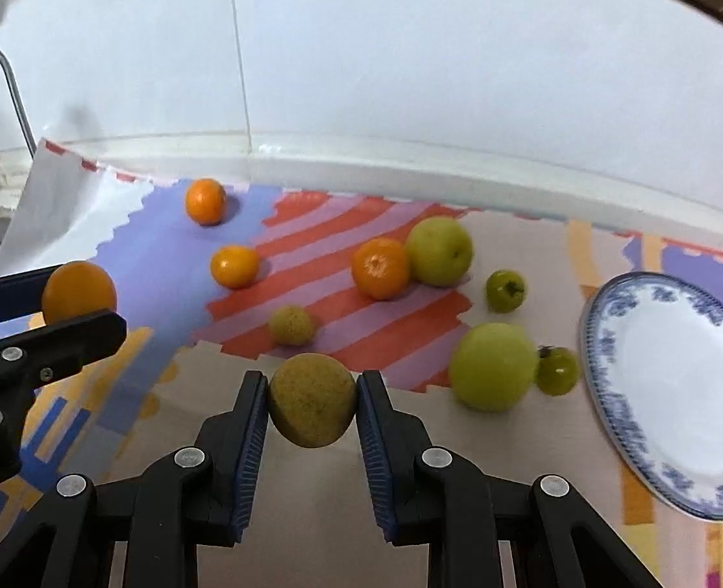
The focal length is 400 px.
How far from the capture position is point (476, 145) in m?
0.33

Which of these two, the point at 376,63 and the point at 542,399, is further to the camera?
the point at 376,63

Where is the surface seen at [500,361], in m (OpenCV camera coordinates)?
(0.071, 0.034, 0.194)

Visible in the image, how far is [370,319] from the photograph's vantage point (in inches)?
10.40

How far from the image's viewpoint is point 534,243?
323 mm

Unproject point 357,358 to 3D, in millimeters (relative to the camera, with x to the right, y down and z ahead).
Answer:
(-2, 39, 241)

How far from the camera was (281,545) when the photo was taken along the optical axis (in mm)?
157

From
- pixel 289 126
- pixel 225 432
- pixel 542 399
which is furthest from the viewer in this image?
pixel 289 126

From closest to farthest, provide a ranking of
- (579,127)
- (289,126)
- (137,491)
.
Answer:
(137,491), (579,127), (289,126)

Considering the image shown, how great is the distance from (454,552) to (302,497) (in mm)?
142

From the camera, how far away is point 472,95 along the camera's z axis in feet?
0.97

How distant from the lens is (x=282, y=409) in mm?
106

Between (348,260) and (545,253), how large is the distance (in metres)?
0.17

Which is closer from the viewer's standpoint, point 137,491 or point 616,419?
point 137,491

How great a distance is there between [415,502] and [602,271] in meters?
0.32

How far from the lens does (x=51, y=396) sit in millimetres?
198

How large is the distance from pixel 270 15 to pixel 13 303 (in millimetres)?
295

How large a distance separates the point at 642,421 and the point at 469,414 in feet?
0.39

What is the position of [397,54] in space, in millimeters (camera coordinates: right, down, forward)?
(34, -193, 283)

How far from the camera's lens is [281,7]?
0.871 feet

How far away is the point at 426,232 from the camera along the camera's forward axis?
0.27m

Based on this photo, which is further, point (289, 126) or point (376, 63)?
point (289, 126)

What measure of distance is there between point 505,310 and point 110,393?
0.27 m
